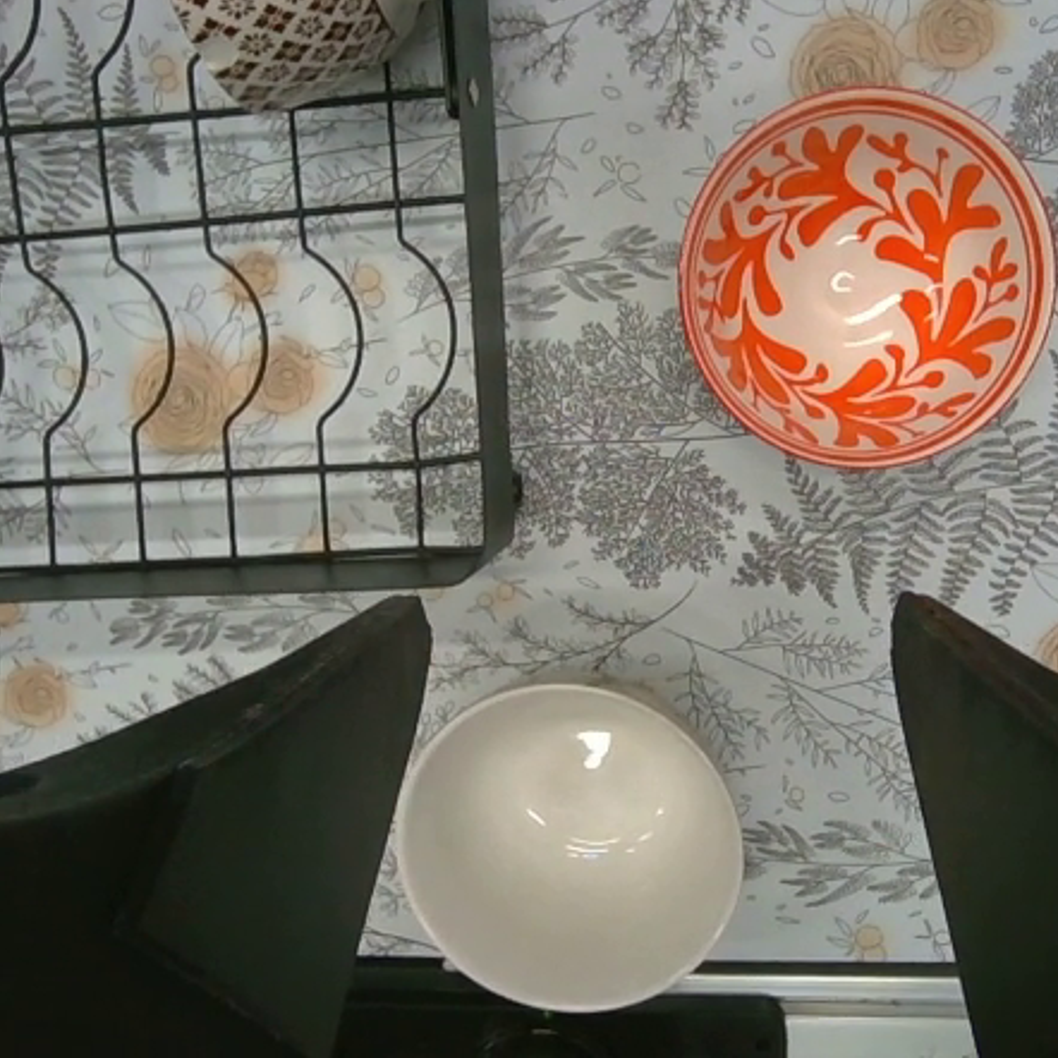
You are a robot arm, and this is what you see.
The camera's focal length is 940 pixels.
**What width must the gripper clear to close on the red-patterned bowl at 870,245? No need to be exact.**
Roughly 0.11 m.

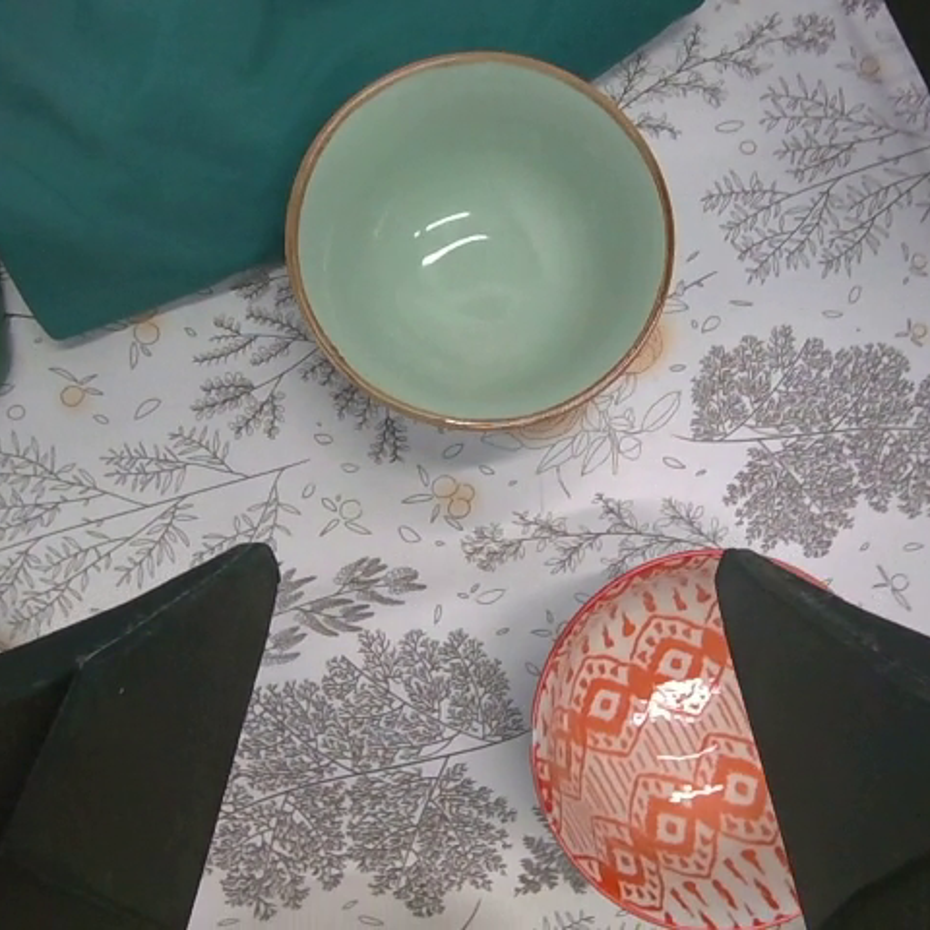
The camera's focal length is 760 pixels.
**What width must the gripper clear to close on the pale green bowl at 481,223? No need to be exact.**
Roughly 0.12 m.

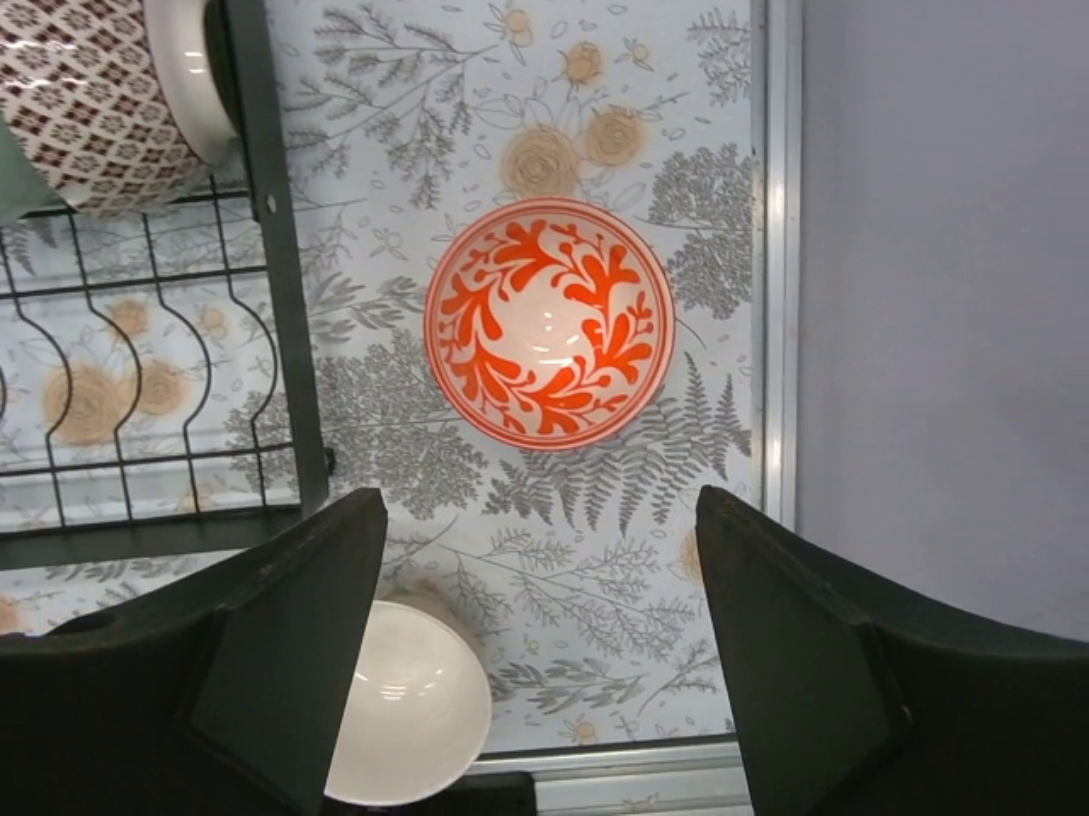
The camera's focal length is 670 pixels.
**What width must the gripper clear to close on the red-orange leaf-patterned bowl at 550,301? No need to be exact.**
Roughly 0.11 m.

